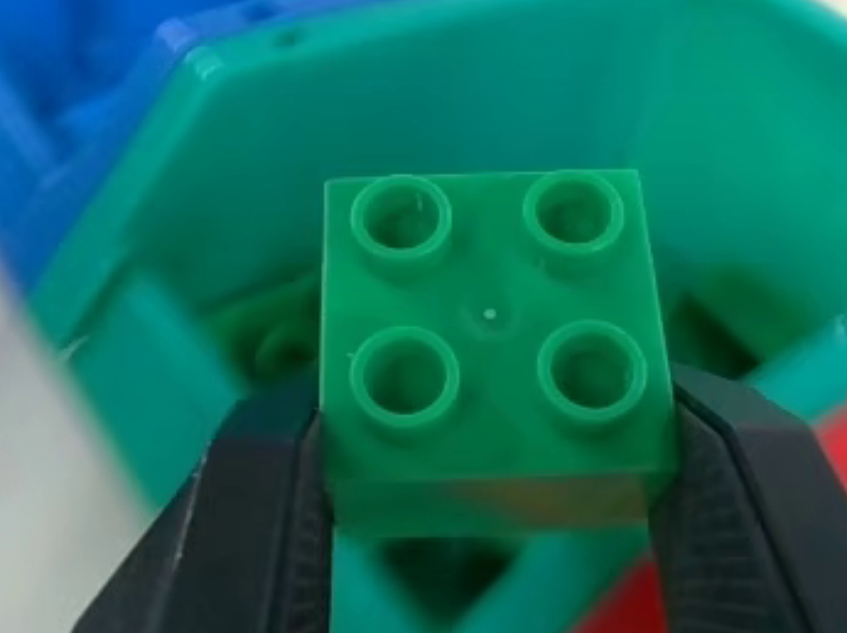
In reality, the green studded block seen at (497, 347) is 1.3 inches wide.
